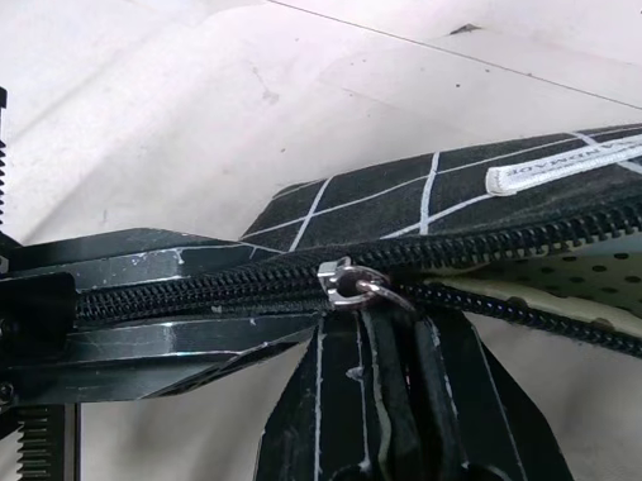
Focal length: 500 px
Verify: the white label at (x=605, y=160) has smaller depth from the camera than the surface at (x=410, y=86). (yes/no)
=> yes
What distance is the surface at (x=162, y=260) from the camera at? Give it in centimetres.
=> That's 9.5cm.
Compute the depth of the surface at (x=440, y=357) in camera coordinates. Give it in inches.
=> I'd estimate 2.7in.
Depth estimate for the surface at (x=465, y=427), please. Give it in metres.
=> 0.059m from the camera.
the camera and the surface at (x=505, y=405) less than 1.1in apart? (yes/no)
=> no
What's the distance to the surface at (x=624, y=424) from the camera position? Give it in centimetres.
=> Estimated at 12.6cm.
